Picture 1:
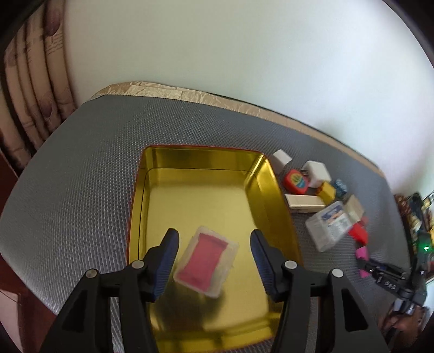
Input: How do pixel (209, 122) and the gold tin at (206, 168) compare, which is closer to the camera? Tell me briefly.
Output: Closer: the gold tin at (206, 168)
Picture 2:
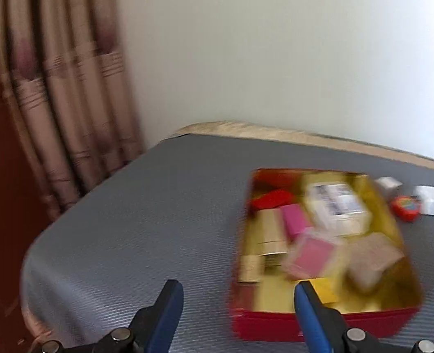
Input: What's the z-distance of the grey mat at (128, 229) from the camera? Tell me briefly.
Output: Maybe 15.1 inches.
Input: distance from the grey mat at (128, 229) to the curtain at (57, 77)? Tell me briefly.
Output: 25.7 inches or so.
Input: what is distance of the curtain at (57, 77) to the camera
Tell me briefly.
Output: Around 26.8 inches.
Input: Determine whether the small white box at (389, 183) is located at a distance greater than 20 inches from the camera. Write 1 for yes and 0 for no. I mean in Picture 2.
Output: 0
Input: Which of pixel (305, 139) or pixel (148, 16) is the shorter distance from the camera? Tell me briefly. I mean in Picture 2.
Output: Should be pixel (305, 139).
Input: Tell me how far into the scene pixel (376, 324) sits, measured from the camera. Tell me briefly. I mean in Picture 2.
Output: Roughly 6.6 inches.
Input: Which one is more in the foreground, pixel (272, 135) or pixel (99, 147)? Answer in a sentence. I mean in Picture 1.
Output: Pretty sure it's pixel (99, 147).
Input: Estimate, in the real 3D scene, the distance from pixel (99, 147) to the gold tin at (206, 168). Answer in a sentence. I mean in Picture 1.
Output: It's about 10.4 inches.
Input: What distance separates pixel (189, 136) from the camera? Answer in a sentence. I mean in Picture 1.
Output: The camera is 15.3 inches from pixel (189, 136).
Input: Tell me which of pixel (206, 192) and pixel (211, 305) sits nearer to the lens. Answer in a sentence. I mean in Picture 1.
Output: Pixel (211, 305) is nearer the lens.
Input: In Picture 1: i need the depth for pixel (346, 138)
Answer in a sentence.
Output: I'd say 20.9 inches.
